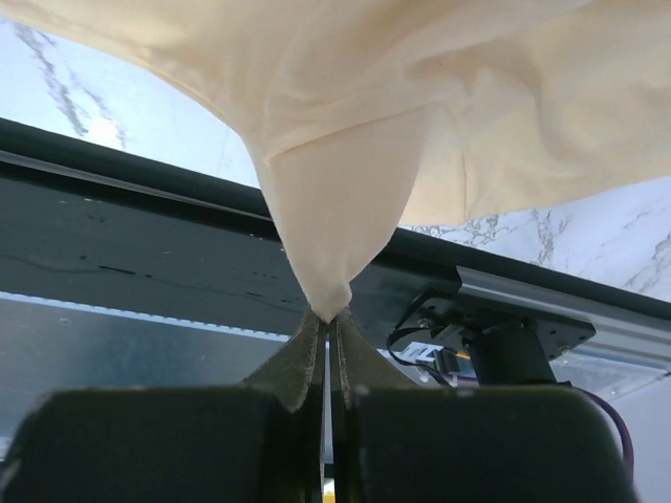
Query: Depth reading at point (479, 145) (centimetres)?
Result: About 23.4 cm
Query: Camera distance of point (418, 90) (centimetres)?
Result: About 20.0 cm
Query: Between point (25, 40) and point (451, 349), what's closest to the camera?
Result: Point (25, 40)
Query: In this picture, how far from the camera is point (294, 282) (centimetres)?
Result: About 31.8 cm
Query: Tell me the distance from the viewpoint to point (470, 278). I need it in centimetres.
Result: About 34.1 cm
Query: distance camera point (326, 100)
I need it in centimetres.
Result: About 20.3 cm
Query: how far point (294, 282) from point (25, 40)
I need it in centimetres.
Result: About 20.9 cm
Query: what's the real distance point (326, 100) to point (470, 278)
I need it in centimetres.
Result: About 20.5 cm
